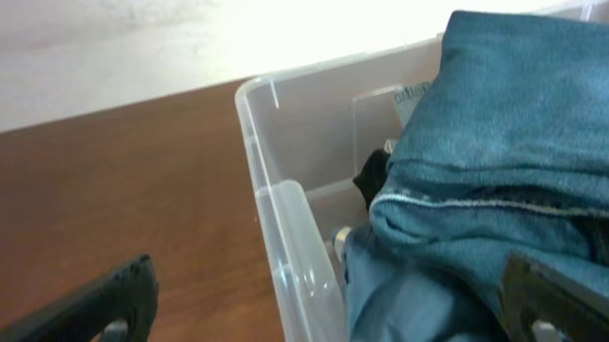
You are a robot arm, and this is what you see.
Q: How far left or right of the fingertips is the jeans near <526, 146>? In inches, please.
A: The side offset from the fingertips to the jeans near <526, 146> works out to 4.0 in to the right.
Q: Project the fingertip-to-jeans near <526, 146> vector onto the approach axis: how long is it? In inches, please.
A: Measured along the approach axis, the fingertips are short of the jeans near <526, 146> by 3.6 in.
